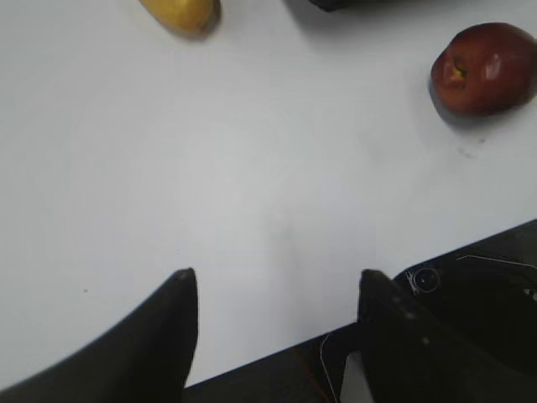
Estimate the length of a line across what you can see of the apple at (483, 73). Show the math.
Physical span ≈ 6.6 cm
Edge pixels: (483, 23), (483, 115)
Apparent span = 115 - 23 = 92 px
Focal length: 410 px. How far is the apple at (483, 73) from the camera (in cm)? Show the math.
Depth = focal length · physical span / apparent span = 410 · 6.6 / 92 = 29.4 cm
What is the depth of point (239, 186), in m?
0.348
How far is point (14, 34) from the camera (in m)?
0.383
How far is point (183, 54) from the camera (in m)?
0.372
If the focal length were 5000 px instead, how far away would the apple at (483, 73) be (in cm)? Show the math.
Depth = focal length · physical span / apparent span = 5000 · 6.6 / 92 = 358.7 cm
